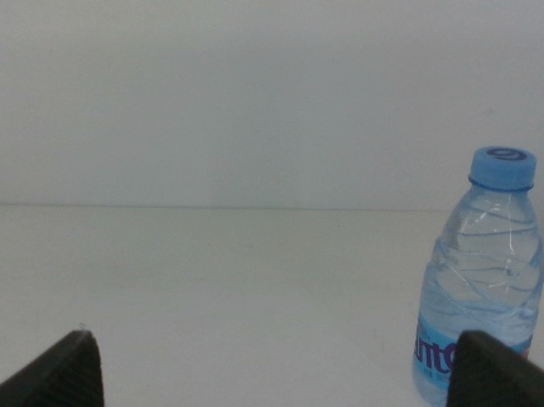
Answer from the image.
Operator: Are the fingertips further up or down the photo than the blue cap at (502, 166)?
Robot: In the photo, the fingertips appear further down.
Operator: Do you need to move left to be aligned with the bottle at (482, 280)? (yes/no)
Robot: no
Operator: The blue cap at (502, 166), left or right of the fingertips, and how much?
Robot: Approximately 12.2 centimetres right.
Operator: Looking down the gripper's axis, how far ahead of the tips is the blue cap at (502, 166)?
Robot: The blue cap at (502, 166) is 18.1 centimetres ahead.
